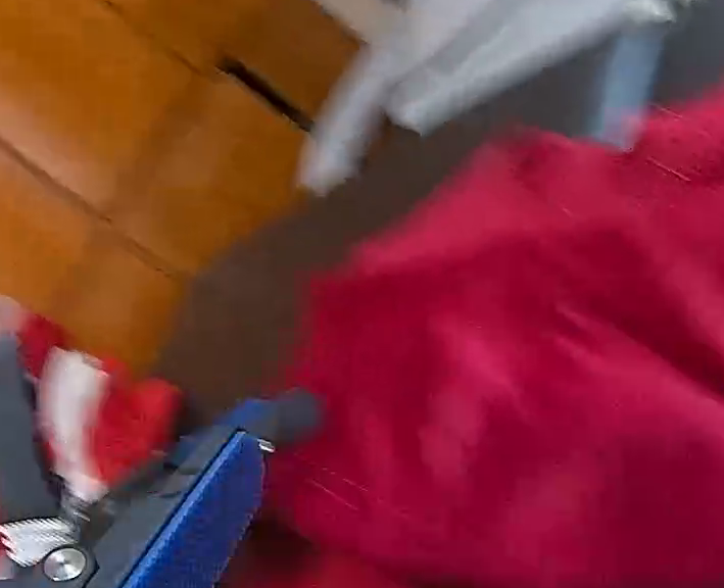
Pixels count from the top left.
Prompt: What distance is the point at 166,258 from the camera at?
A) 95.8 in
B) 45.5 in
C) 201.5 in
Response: B

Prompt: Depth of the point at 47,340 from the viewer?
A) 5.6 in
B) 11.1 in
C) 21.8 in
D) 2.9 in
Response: C

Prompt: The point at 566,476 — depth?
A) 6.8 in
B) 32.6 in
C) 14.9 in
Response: A

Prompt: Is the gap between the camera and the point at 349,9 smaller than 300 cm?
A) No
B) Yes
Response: B

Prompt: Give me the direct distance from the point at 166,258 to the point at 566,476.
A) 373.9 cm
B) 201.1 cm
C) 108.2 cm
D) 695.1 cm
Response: C

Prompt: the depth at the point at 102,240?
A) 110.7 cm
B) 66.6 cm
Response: A

